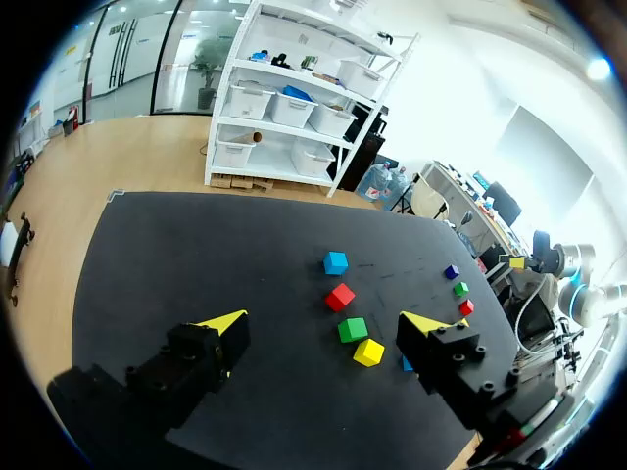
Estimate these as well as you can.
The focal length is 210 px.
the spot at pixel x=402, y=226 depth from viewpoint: 603 mm.
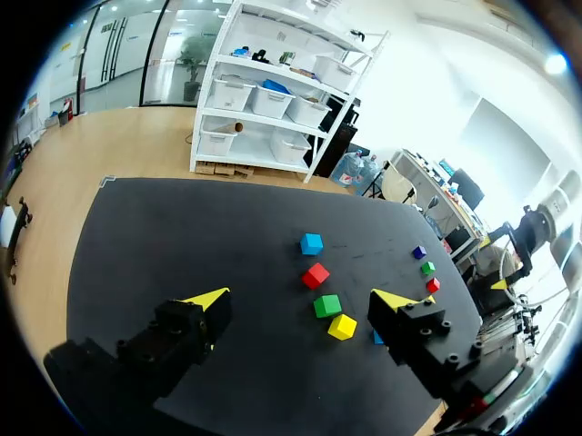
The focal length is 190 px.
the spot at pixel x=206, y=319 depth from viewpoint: 74 mm.
